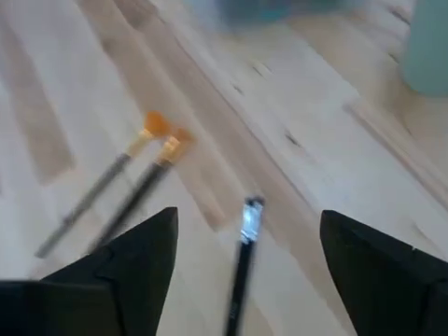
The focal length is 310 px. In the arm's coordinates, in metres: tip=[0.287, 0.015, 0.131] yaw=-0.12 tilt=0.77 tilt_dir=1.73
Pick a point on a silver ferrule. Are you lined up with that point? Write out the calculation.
Silver ferrule: at (246, 238)
Spot straight below the gripper: (283, 258)
Error right in the picture ~ -0.029 m
Error up in the picture ~ 0.017 m
Picture right, in the arm's axes = (cos(yaw), sin(yaw)) = (cos(-0.12), sin(-0.12)) = (0.993, -0.120)
Picture up, in the arm's axes = (-sin(yaw), cos(yaw)) = (0.120, 0.993)
Move = error right * picture right + error up * picture up = -0.029 * (0.993, -0.120) + 0.017 * (0.120, 0.993) = (-0.027, 0.020) m
Goal = tip + move = (0.287, 0.015) + (-0.027, 0.020) = (0.260, 0.035) m
Length of the move = sqrt((-0.027)**2 + 0.020**2) = 0.034 m
Lined up (within 0.02 m)? 0.034 >= 0.02, so no
